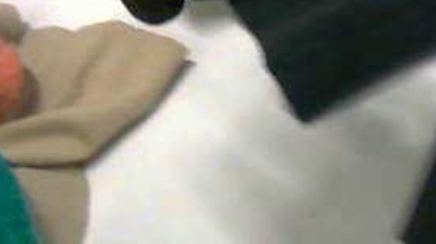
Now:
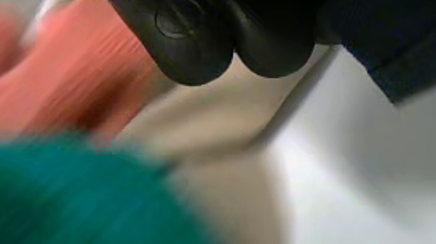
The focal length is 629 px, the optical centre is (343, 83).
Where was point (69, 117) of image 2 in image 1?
out of view
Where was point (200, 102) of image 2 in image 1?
[44, 129]
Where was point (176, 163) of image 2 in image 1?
[14, 169]
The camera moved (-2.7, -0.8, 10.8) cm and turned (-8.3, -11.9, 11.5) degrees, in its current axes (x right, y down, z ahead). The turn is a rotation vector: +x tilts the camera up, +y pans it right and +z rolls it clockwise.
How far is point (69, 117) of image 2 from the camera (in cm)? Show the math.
Match in image 1: out of view, so can't triangulate
Depth by eye ≈ 24.0 cm
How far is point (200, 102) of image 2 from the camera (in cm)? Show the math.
Match in image 1: (44, 129)
Lens distortion: small
Corrected for the turn = (44, 129) rotated by (8.3, 11.9, -11.5) degrees = (197, 80)
Disparity in y = 80 - 102 = -22 px
Pixels from centre = 80 - 83 = -3 px
Depth = (focal length · move down - pixels from centre · move ahead) / disparity = (629 · (-0.8) - (-3) · 10.8) / (-22) = (-503.2 - (-32.4)) / (-22) = -470.8 / (-22) = 21.4 cm
